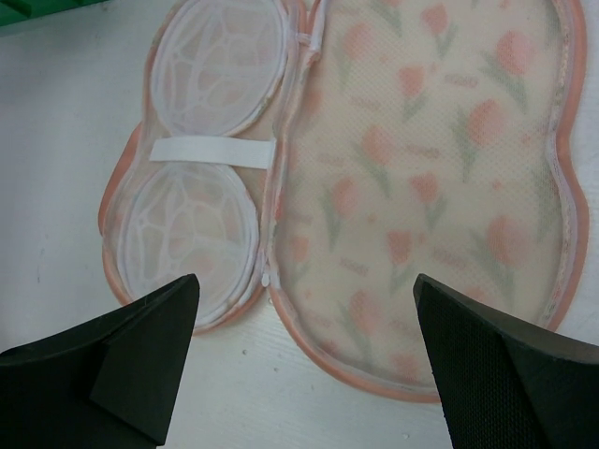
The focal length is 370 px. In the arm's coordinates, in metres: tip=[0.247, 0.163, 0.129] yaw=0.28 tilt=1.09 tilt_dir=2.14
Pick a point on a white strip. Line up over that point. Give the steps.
White strip: pixel (185, 149)
Where the gripper would land: (388, 277)
Offset right in the picture ≈ -0.165 m
Offset up in the picture ≈ 0.110 m
Picture right, in the arm's axes = (cos(yaw), sin(yaw)) = (cos(0.28), sin(0.28)) = (0.961, 0.276)
Picture up, in the arm's axes = (-sin(yaw), cos(yaw)) = (-0.276, 0.961)
Move = offset right × picture right + offset up × picture up = -0.165 × (0.961, 0.276) + 0.110 × (-0.276, 0.961) = (-0.189, 0.060) m
New position = tip + move = (0.247, 0.163) + (-0.189, 0.060) = (0.058, 0.223) m
Distance to move = √((-0.189)² + 0.060²) = 0.198 m
Already lined up (within 0.02 m)? 0.198 ≥ 0.02, so no
